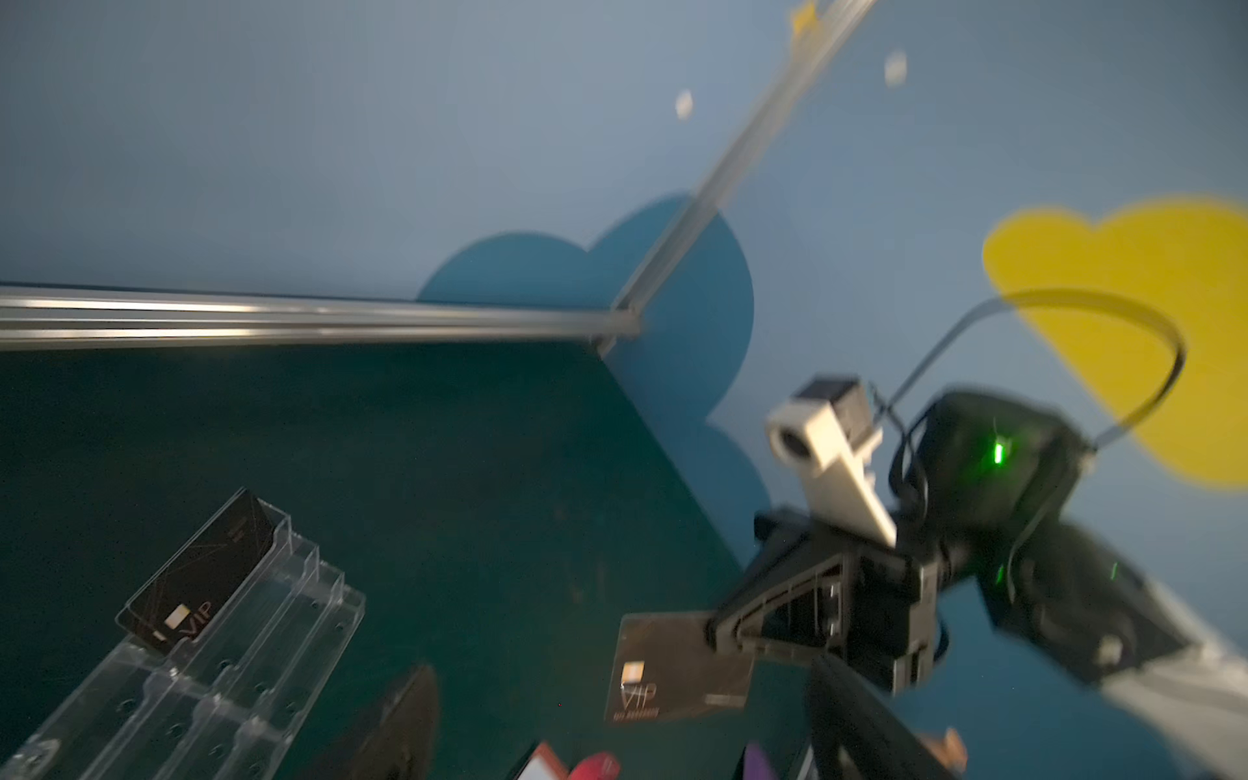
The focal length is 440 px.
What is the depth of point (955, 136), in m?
0.531
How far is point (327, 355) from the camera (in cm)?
48.6
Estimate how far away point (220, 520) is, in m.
0.270
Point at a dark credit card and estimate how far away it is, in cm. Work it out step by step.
Pixel: (175, 605)
Edge pixels: (178, 551), (227, 600)
Size in pixels = sqrt((227 - 178)^2 + (600 - 551)^2) = 69 px
True size: about 4.0 cm
Depth = focal length * true size / size in pixels = 440 * 4.0 / 69 = 25.5 cm
